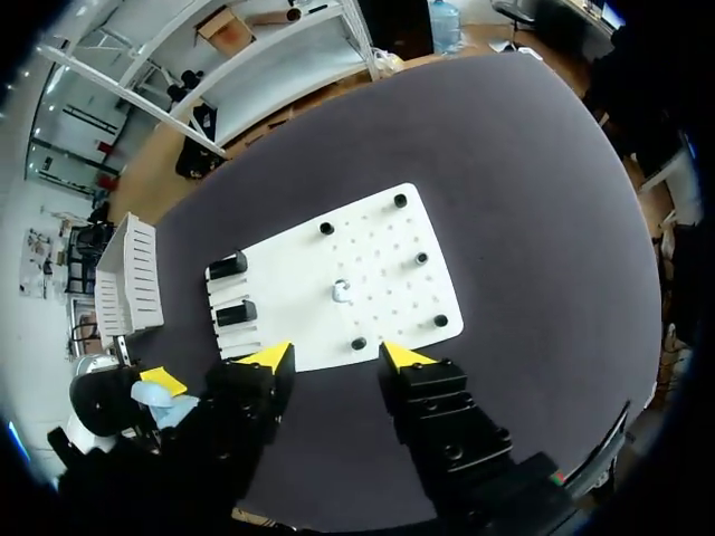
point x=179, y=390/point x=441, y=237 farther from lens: Point x=441, y=237
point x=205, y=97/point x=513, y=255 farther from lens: Point x=205, y=97
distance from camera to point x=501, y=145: 20.6 cm
